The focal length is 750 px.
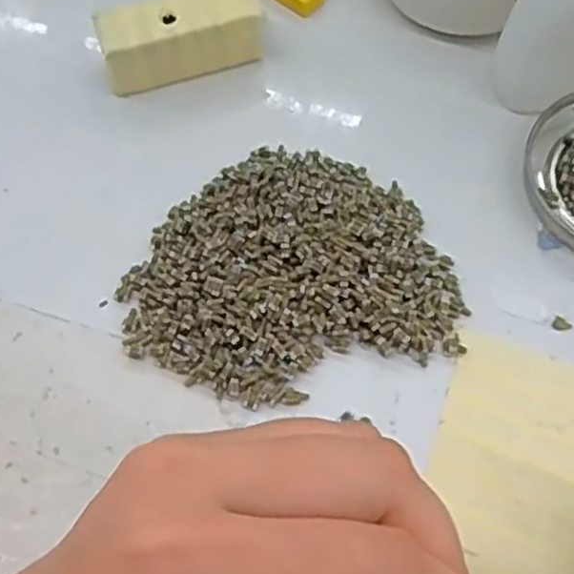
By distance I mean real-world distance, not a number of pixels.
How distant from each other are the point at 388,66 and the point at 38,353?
18.5 centimetres

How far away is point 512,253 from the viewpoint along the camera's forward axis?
0.905ft

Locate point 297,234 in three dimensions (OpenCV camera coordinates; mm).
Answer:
(4, -19, 272)

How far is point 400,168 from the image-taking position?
11.48 inches

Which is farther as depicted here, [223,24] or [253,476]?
[223,24]

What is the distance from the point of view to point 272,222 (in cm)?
27.5

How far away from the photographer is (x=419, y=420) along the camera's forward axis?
248 mm

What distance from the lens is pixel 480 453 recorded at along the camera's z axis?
0.24 metres

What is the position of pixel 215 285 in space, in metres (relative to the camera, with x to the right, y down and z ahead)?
(-0.025, -0.001, 0.259)

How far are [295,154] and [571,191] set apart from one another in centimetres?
10.6

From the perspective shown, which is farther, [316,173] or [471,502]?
[316,173]

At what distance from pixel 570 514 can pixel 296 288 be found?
0.366ft

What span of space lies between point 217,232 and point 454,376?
9.7 centimetres

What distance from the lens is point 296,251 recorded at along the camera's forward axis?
26.8 centimetres

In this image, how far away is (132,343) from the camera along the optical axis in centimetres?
25.8

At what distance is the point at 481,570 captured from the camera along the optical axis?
227 millimetres

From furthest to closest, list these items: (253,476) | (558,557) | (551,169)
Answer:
(551,169) > (558,557) > (253,476)

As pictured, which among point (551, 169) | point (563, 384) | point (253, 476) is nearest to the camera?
point (253, 476)

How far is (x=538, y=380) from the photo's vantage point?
0.25 meters

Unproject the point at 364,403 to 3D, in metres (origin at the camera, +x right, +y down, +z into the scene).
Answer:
(0.026, 0.039, 0.250)

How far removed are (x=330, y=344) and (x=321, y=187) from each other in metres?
0.06

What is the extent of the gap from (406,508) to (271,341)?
0.364 feet

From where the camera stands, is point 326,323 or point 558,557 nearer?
point 558,557
